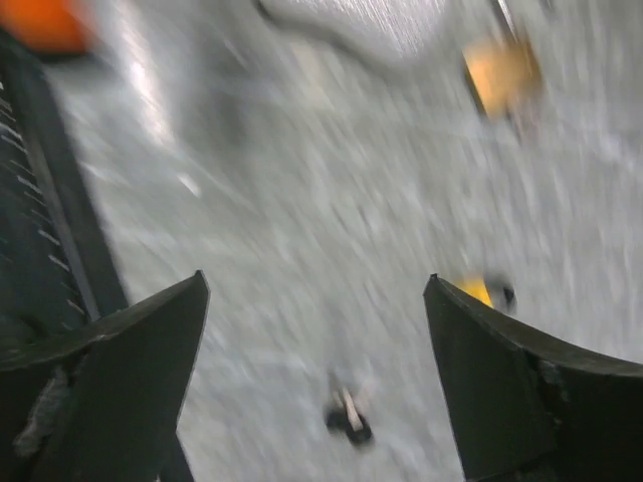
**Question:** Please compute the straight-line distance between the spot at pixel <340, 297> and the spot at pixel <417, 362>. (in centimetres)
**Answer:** approximately 9.4cm

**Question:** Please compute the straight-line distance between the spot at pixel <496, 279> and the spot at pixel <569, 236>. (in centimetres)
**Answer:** approximately 7.7cm

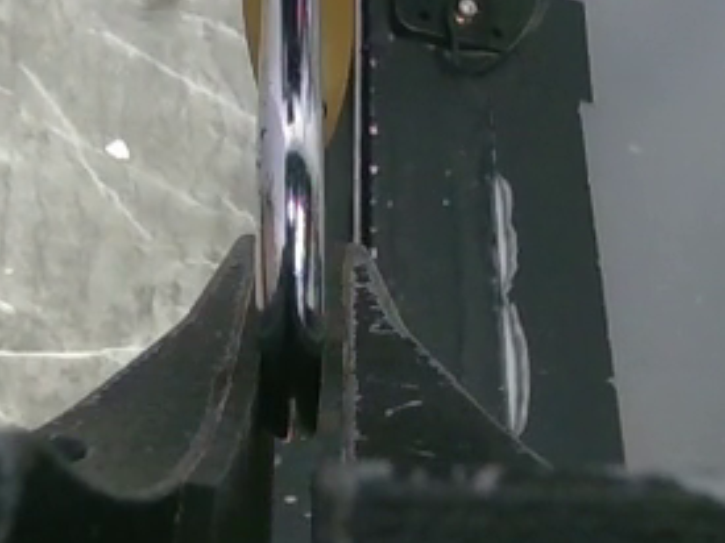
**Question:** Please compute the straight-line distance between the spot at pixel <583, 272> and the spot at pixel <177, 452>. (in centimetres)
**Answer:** approximately 42.4cm

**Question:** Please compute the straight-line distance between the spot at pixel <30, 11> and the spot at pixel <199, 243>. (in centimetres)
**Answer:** approximately 12.7cm

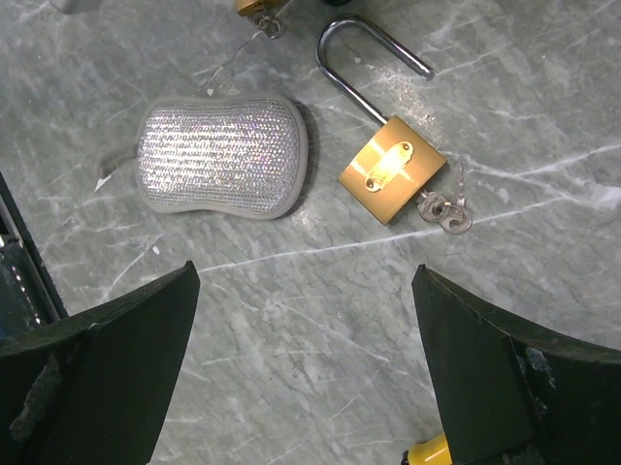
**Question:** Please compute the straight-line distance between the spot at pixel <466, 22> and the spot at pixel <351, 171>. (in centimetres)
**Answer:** approximately 11.6cm

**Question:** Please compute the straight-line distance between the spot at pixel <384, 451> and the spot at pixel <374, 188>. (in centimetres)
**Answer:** approximately 18.7cm

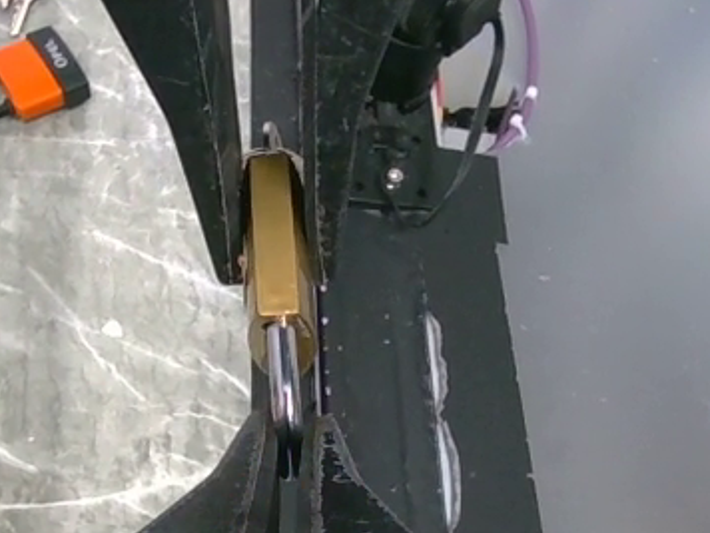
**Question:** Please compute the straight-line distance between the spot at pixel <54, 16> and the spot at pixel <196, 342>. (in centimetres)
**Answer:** approximately 22.8cm

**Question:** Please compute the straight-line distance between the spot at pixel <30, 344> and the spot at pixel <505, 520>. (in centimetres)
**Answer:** approximately 26.2cm

